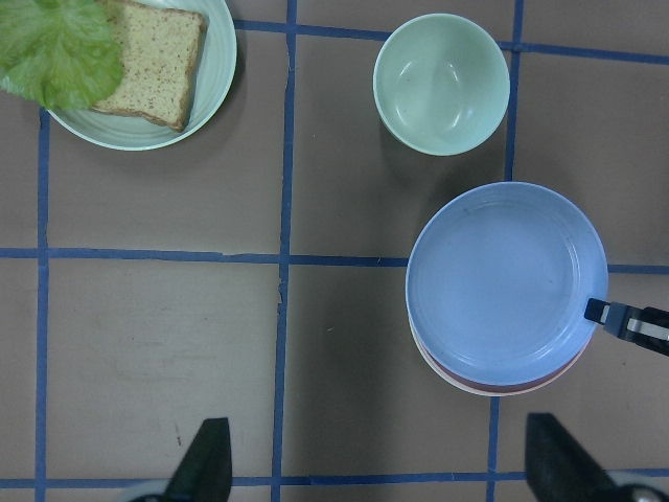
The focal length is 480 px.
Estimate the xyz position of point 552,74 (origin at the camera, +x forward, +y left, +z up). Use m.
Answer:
(0.540, -0.240, 0.199)

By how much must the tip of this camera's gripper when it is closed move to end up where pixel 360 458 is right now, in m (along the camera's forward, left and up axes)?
(0.376, -0.013, -0.170)

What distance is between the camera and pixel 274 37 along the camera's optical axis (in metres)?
0.508

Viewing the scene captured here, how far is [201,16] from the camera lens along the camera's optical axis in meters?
0.483

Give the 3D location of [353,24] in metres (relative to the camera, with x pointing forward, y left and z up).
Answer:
(0.516, -0.018, 0.243)

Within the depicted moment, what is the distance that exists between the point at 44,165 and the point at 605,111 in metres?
0.607

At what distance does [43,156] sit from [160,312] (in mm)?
196

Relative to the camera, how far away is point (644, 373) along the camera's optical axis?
567mm

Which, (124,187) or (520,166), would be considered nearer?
(124,187)

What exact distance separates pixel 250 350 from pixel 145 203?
18.9 centimetres

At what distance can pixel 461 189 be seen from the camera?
0.535m

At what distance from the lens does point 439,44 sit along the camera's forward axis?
499mm

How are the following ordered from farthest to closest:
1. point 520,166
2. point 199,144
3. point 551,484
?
point 520,166, point 199,144, point 551,484

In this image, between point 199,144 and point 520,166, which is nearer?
point 199,144

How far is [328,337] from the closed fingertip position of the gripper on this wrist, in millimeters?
369

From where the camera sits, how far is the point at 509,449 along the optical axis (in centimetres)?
55.4

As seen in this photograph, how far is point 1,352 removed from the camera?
1.619 feet

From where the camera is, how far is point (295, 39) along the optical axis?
0.510 metres

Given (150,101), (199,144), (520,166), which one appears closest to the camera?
(150,101)

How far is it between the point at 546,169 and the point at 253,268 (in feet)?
1.124

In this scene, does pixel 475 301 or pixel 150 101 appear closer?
pixel 150 101

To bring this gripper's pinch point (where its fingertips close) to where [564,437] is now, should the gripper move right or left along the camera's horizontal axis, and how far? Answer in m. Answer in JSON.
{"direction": "right", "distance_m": 0.048}

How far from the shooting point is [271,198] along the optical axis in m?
0.514

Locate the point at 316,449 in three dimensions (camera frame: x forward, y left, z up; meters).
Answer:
(0.531, 0.023, -0.215)

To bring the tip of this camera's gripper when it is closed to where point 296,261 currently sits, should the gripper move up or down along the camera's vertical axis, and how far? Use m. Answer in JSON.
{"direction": "up", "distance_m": 0.048}

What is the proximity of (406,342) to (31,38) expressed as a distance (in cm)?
47.6

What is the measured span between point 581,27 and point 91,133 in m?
0.537
